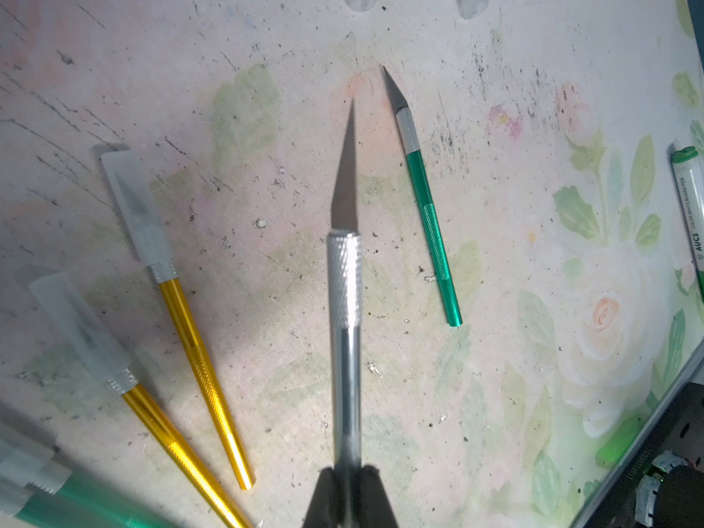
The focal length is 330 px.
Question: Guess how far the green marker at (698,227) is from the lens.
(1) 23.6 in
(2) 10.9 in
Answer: 2

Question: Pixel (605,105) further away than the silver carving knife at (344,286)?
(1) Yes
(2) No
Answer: 1

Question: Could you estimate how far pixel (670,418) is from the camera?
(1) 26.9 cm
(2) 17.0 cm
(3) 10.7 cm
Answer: 1

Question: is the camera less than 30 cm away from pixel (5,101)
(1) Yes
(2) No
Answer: 1

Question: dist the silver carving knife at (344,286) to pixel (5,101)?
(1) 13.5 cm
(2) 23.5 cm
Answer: 1

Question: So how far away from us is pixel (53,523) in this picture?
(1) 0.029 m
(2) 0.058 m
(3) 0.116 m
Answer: 3

